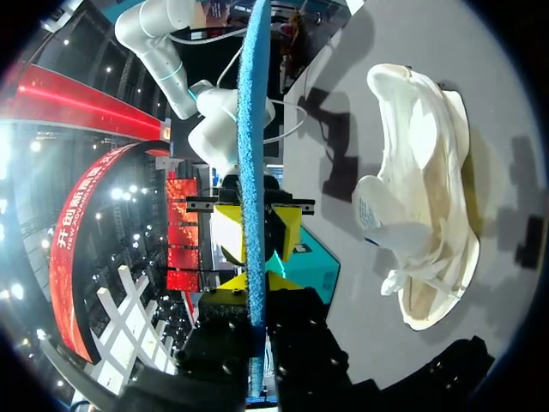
The distance from the camera to point [125, 118] is three hundred sixty-three centimetres.
Judging by eye, point [407, 163] is fifteen centimetres from the camera.
The picture puts point [123, 135] at a depth of three hundred eighty-two centimetres.
The direct distance between point [125, 118] and point [123, 135] works out to fifty-three centimetres.
